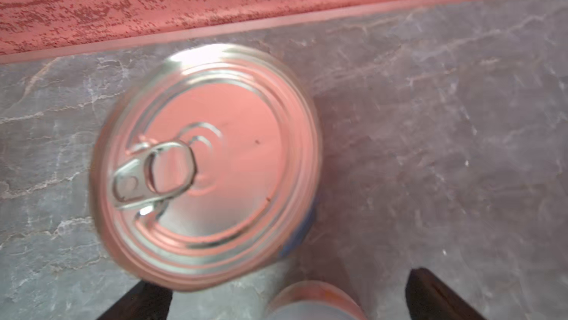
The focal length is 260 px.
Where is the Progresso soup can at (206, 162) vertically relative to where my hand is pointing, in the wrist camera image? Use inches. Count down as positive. -1.6
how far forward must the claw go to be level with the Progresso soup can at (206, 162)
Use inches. 0.7
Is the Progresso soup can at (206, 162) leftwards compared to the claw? yes
